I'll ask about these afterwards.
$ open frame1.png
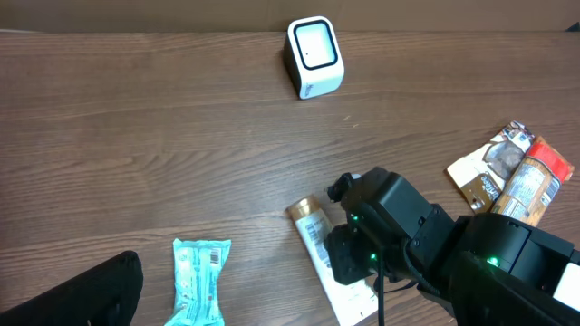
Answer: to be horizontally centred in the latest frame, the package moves left.
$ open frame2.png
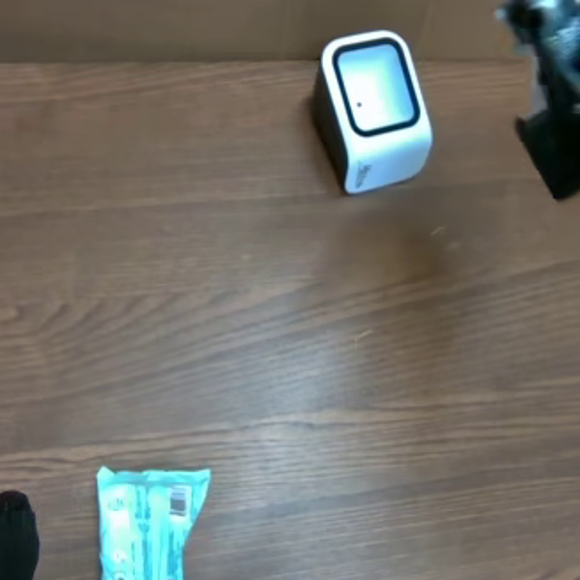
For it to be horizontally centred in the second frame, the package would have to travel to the right.
